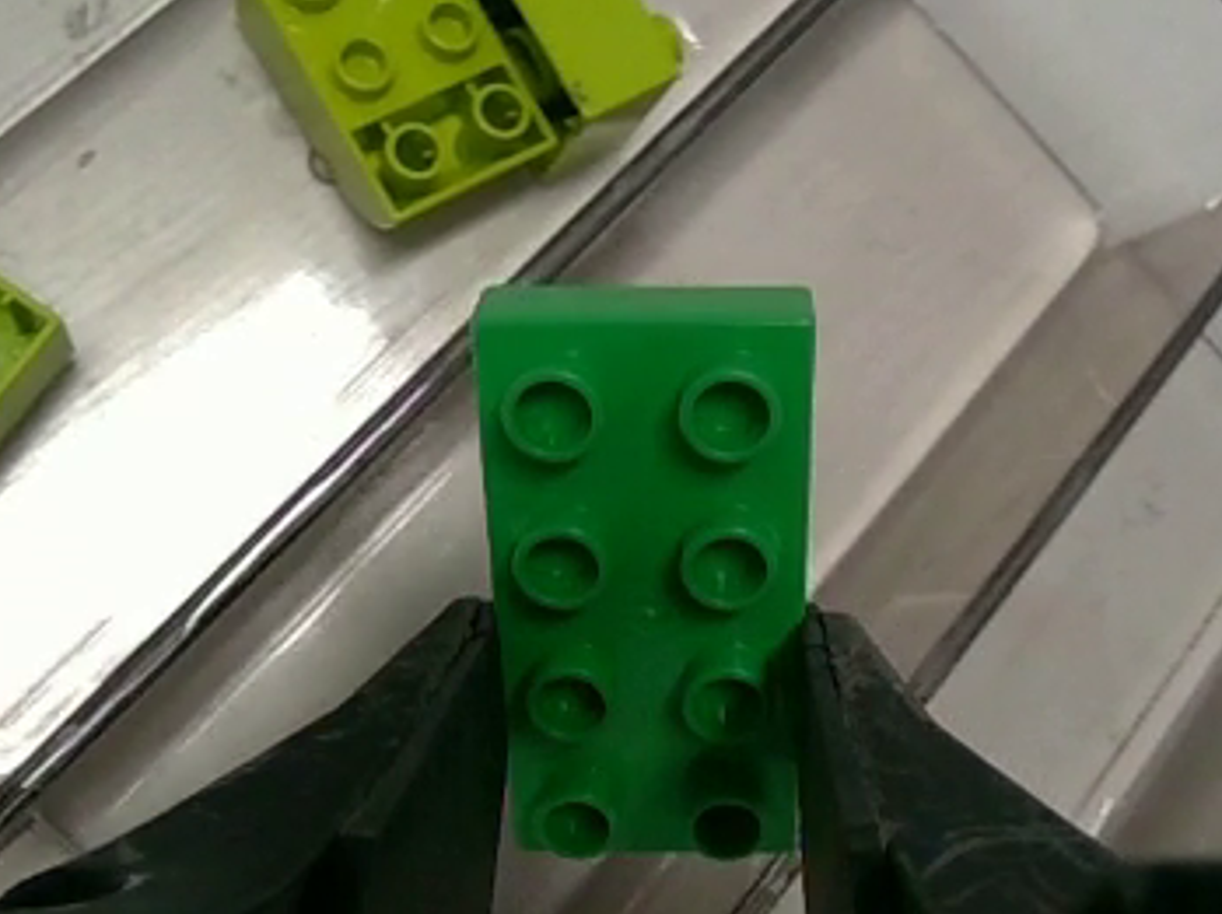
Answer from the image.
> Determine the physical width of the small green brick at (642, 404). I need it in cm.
3.0
